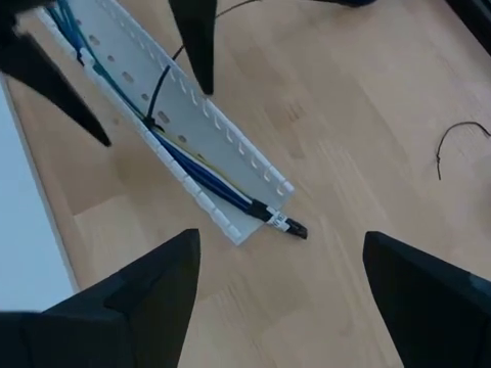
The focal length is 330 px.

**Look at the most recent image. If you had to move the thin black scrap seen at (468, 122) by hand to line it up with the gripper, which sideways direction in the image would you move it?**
Left.

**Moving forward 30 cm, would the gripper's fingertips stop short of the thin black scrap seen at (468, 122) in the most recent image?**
No.

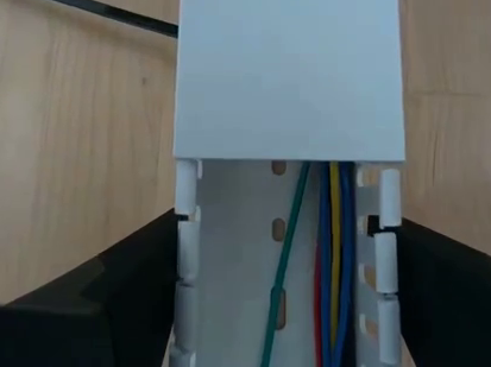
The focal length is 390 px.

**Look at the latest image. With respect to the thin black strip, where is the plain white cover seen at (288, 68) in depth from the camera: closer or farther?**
Closer.

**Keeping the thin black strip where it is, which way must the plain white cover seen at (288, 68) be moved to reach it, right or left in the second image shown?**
Left.

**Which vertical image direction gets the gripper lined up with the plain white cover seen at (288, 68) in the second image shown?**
Up.

